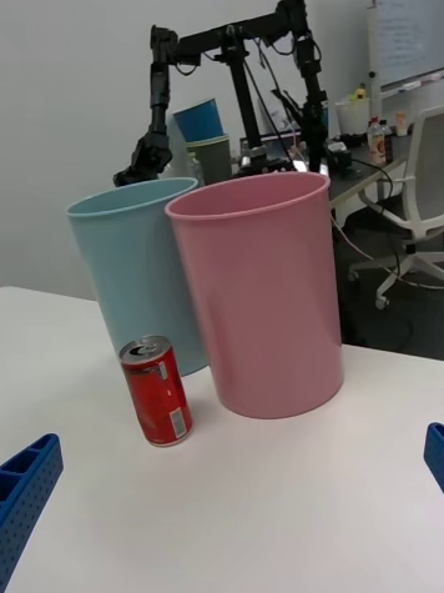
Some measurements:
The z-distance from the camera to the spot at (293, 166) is 3.6 ft.
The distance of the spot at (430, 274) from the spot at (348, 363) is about 7.0 ft.
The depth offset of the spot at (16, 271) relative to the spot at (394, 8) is -4.9 ft.
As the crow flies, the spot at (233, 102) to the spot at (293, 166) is 5.3 ft.
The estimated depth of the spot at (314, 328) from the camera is 1.6 ft.
